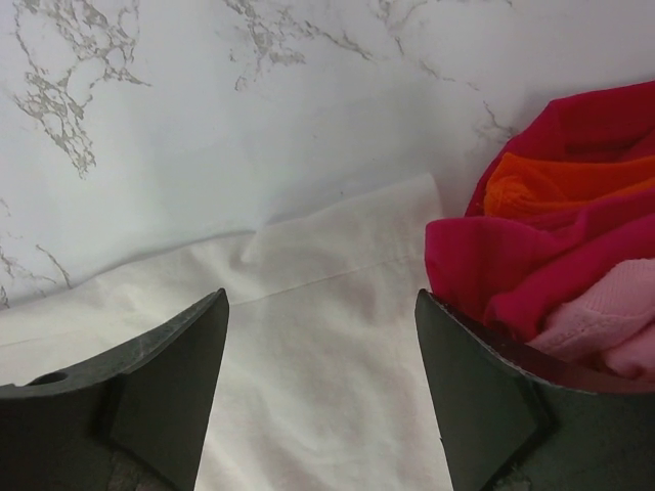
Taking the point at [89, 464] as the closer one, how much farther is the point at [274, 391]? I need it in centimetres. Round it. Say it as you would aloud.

Fourteen centimetres.

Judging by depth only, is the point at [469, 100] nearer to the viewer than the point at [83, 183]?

Yes.

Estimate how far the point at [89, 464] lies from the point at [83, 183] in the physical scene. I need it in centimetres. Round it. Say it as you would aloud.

Seventeen centimetres.

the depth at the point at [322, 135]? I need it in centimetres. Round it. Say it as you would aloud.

Eighteen centimetres.

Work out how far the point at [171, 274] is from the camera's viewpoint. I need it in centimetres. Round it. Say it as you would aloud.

Twenty centimetres.

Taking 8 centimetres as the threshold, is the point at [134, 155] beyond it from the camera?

Yes.

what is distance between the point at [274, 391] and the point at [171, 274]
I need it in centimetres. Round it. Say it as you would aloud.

Eight centimetres.

